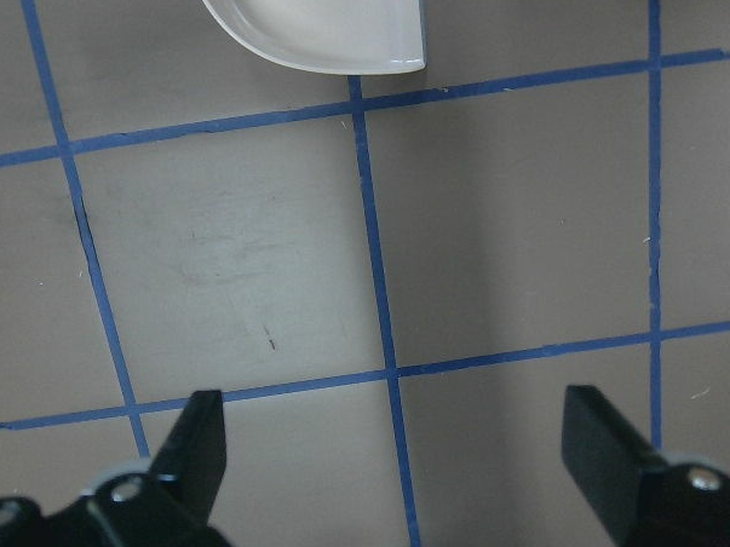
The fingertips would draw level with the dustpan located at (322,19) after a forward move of 31.7 cm.
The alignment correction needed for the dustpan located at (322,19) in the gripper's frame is 4.2 cm to the left and 15.9 cm up.
